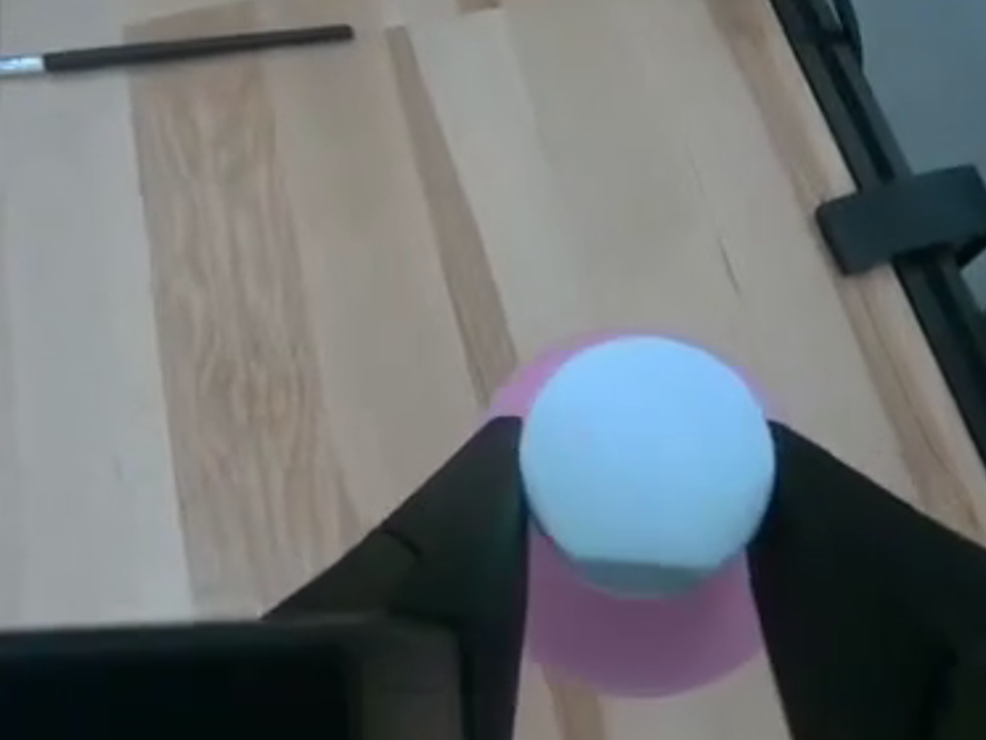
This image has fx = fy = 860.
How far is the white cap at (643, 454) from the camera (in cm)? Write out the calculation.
Real size ≈ 2.7 cm
Edge pixels: (563, 363), (731, 555)
Size in the image = √((731 − 563)² + (555 − 363)²) = 255 px
Depth = focal length × real size ÷ size in the image = 860 × 2.7 ÷ 255 = 9.1 cm
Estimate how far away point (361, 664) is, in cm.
4.1
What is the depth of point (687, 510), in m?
0.089
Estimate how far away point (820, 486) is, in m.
0.088
